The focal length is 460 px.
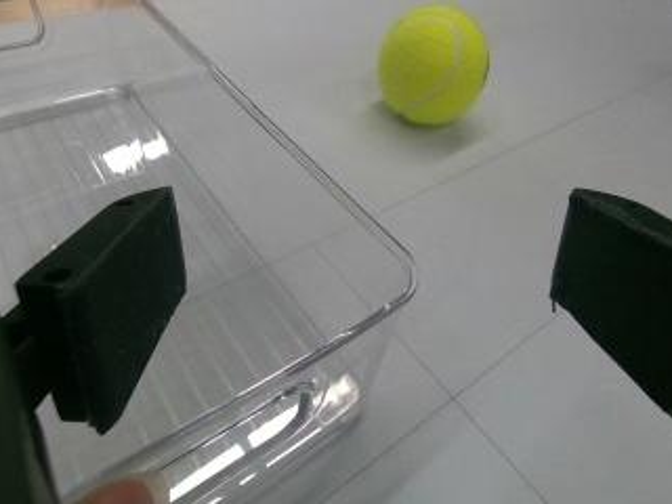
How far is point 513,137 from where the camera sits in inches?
11.44

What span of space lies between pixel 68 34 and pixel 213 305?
274mm

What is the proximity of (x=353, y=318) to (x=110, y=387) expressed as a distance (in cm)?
12.2

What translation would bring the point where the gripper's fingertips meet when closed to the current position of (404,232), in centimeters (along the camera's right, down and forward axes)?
(2.8, -0.5, 11.7)

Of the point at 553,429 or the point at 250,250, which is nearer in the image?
the point at 553,429

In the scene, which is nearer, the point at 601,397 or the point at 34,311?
the point at 34,311

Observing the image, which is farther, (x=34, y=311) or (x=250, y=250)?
(x=250, y=250)

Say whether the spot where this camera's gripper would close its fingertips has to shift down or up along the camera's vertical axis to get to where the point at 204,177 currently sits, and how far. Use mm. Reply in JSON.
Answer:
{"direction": "up", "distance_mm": 34}

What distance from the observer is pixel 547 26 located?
0.420 meters

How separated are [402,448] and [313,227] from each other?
0.107 metres

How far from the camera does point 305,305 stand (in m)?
0.190

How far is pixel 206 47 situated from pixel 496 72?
219 mm

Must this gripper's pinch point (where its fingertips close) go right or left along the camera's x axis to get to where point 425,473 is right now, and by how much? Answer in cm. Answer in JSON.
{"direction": "right", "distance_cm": 2.4}

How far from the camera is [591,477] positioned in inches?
6.10

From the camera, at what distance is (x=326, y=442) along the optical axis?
0.154 m

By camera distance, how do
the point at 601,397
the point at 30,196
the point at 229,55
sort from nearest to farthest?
the point at 601,397
the point at 30,196
the point at 229,55

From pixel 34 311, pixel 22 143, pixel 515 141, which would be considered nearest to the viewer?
pixel 34 311

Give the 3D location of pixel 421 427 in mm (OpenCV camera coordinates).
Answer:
(30, 62, 161)

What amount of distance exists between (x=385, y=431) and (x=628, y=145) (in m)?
0.262

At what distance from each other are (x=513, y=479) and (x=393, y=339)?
64 mm

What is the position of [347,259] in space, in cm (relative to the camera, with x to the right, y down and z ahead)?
(0.5, 0.3, 20.9)

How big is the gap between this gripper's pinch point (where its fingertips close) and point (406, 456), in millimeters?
89

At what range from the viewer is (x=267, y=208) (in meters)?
0.226

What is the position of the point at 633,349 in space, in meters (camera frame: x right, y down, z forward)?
(0.052, 0.017, 0.079)

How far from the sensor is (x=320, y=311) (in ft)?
0.617

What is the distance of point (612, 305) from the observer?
83mm

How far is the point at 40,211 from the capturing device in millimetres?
213
